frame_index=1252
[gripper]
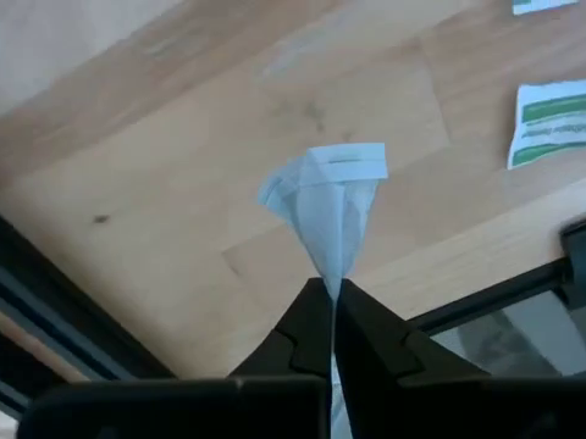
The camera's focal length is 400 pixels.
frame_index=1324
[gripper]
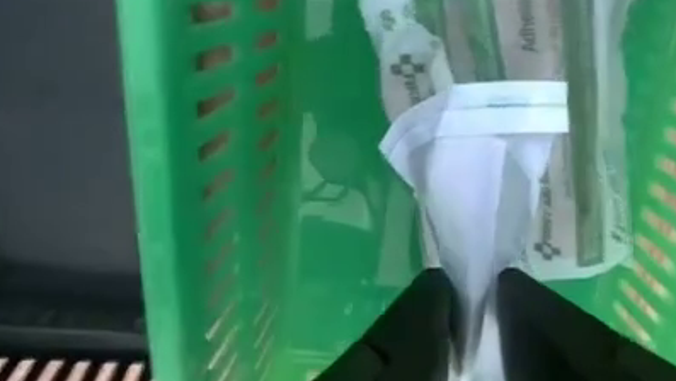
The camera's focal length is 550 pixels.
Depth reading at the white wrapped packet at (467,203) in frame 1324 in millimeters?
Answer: About 94 mm
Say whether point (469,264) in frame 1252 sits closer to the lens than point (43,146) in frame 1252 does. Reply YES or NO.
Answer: NO
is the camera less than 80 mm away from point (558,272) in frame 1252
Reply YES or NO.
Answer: NO
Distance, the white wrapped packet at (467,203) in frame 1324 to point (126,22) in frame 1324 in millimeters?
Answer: About 57 mm
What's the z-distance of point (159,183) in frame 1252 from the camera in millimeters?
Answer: About 157 mm
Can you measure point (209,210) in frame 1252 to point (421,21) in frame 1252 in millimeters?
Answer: About 106 mm
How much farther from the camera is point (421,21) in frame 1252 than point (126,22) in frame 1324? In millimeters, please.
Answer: 65 mm
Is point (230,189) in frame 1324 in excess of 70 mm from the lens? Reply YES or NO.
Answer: YES
